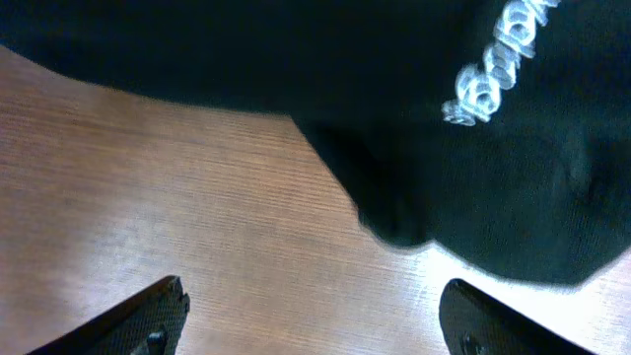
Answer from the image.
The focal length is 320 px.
### Looking at the wrist camera feed, what's the up/down separation between the large plain black fabric garment located at (507, 187) and the gripper's pointing line?
Options: down by 2.2 cm | up by 2.2 cm
up by 2.2 cm

### From the fingertips, how far forward (along the gripper axis) is the large plain black fabric garment located at (507, 187)?
Options: 4.5 cm | 2.6 cm
2.6 cm

### left or right of the jaws: the large plain black fabric garment located at (507, 187)
Options: left | right
right

